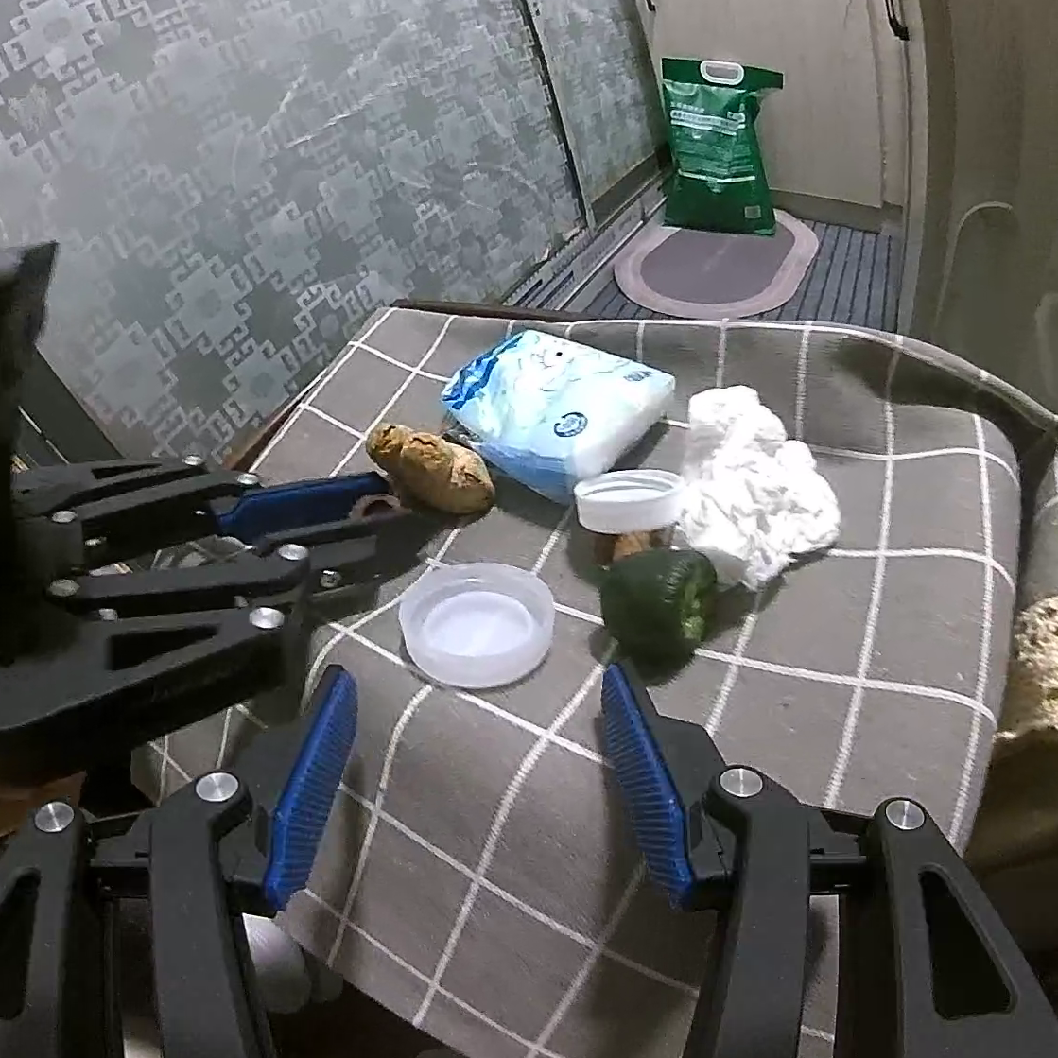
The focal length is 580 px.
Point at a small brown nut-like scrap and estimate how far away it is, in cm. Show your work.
Location: (434, 470)
Endpoints: (366, 441), (494, 496)
Apparent size = √((494 - 366)² + (496 - 441)²) = 139 px
Real size ≈ 4.7 cm
Depth = focal length × real size / apparent size = 580 × 4.7 / 139 = 19.6 cm
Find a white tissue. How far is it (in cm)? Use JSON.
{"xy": [760, 504], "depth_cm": 13.8}
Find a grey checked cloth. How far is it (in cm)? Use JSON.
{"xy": [481, 893], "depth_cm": 11.5}
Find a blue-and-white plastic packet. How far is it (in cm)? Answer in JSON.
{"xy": [550, 410], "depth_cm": 18.6}
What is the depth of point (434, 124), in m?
0.663
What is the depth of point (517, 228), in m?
0.872
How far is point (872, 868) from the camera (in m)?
0.058
